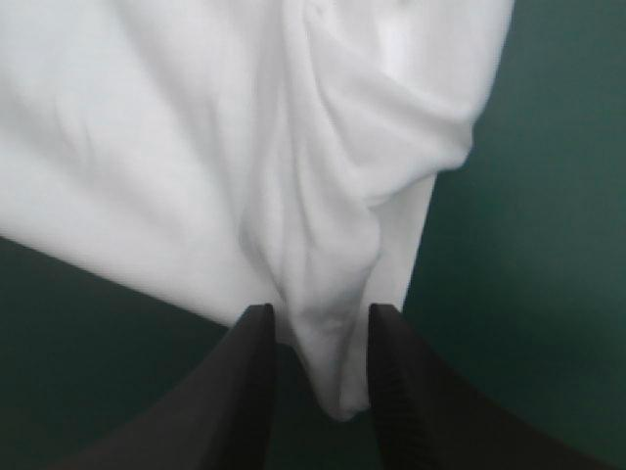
<question>is the spot at (264, 85) nearer to camera compared to the spot at (496, 443)
Return a boolean.</question>
<answer>false</answer>
<question>What depth would a depth sensor at the camera report for the spot at (451, 127), in metres? Leave out the unit.</question>
<answer>0.110</answer>
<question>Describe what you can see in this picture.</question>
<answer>A piece of white fabric with folds lies on a dark green surface, with its corner between two dark gripper fingers.</answer>
<question>Can you tell how far the spot near (196, 147) is from the camera, in metres? Leave out the unit.</question>
<answer>0.148</answer>
<question>Quick one: depth of the spot at (337, 374), in metres? Leave out the unit.</question>
<answer>0.120</answer>
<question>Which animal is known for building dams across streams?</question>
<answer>Beavers are known for building dams across streams.</answer>
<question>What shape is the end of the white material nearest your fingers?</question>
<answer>A narrow, tapering point</answer>
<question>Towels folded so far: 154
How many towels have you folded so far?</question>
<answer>154 towels</answer>
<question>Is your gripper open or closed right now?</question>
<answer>Your gripper is partly open, with white fabric between its fingers.</answer>
